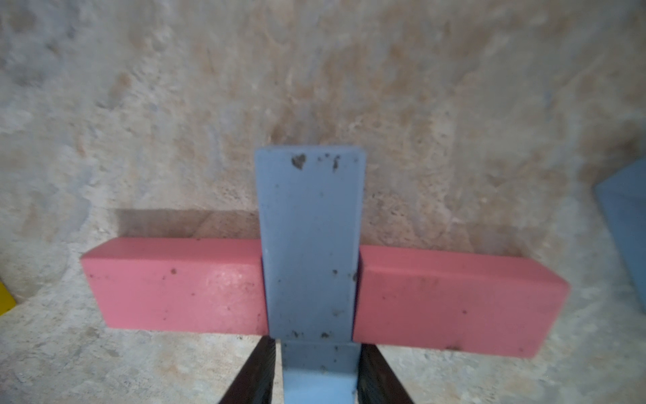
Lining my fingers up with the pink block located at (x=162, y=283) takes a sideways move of 0.05 metres left.
